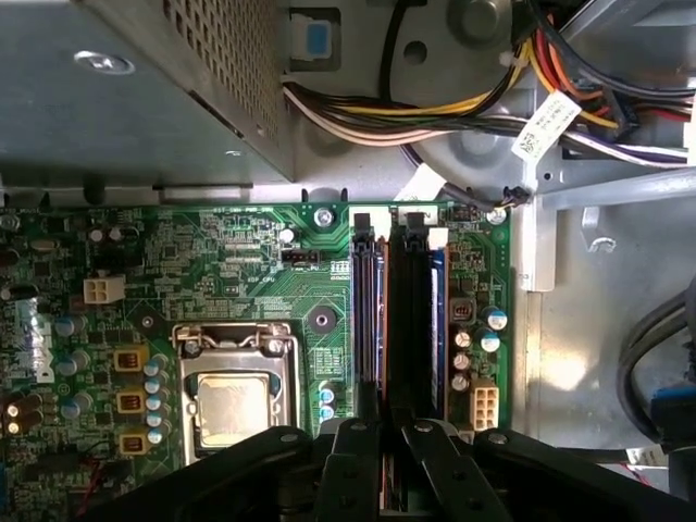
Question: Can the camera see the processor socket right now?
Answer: yes

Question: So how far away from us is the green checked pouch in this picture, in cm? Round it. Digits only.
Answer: not visible

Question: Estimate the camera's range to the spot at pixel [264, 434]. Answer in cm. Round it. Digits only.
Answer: 11

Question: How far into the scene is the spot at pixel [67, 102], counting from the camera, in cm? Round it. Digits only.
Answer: 7

